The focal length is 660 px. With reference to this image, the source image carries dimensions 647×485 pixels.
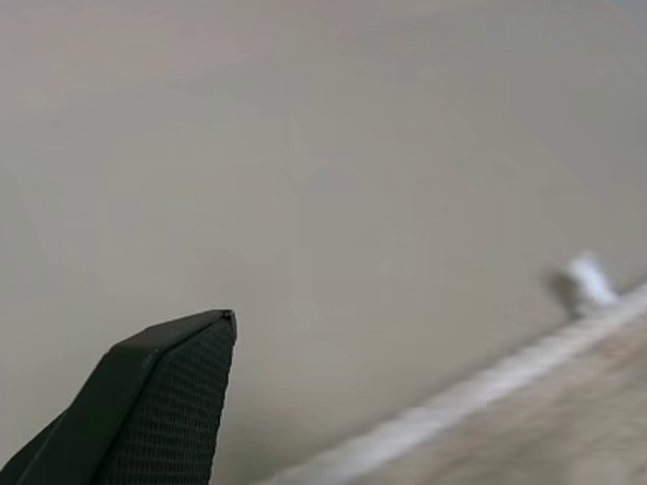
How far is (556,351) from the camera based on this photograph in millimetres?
201

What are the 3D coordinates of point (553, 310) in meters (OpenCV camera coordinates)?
(0.082, 0.024, 0.225)

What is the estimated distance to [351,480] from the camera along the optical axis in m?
0.159

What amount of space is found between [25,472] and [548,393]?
0.522ft

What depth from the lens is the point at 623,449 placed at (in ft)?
0.565

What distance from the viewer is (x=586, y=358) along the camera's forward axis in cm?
19.9

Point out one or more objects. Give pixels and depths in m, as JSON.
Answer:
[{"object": "white edging", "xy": [397, 432], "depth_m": 0.172}]

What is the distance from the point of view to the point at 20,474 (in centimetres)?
6.2

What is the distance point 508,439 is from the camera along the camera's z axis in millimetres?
174

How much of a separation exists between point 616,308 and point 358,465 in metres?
0.115

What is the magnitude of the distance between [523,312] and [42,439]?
185 mm

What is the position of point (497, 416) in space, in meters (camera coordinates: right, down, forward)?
(0.050, 0.050, 0.180)

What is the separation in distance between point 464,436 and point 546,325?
0.064 meters

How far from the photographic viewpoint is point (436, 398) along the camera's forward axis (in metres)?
0.184

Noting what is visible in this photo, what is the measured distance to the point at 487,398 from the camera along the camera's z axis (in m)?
0.185
